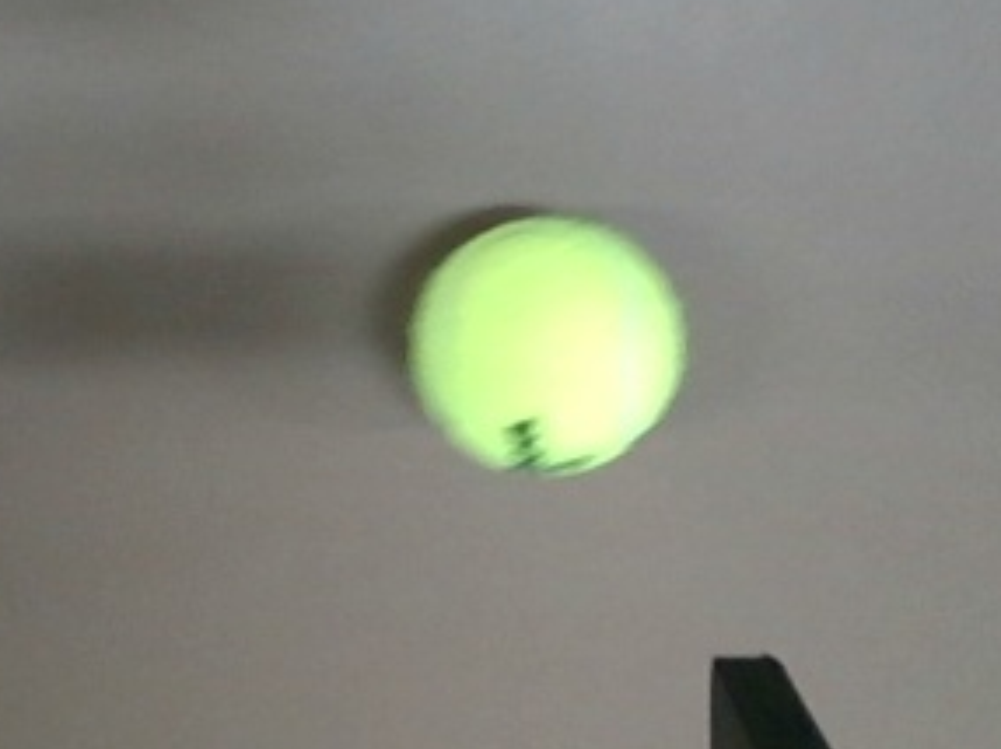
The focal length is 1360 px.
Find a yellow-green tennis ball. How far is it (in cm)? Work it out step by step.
Location: (547, 327)
Endpoints: (411, 346), (684, 346)
Size in pixels = 684 - 411 = 273 px
Physical size ≈ 7.0 cm
Distance = focal length · physical size / size in pixels = 1360 · 7.0 / 273 = 34.9 cm
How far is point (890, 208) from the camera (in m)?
0.392
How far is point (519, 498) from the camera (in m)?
0.400
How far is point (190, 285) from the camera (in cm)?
37.9
